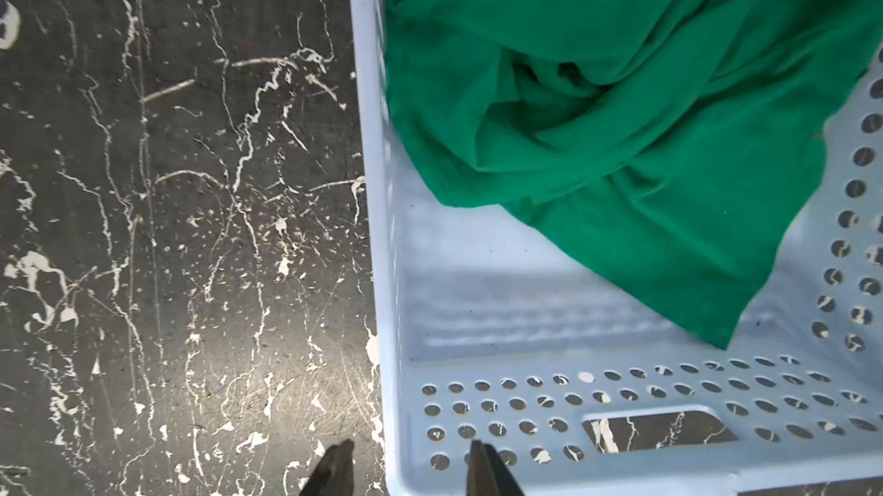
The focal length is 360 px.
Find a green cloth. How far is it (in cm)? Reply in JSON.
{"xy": [621, 78], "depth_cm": 16.1}
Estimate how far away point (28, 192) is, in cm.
18.6
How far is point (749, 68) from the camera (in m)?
0.177
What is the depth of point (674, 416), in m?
0.242
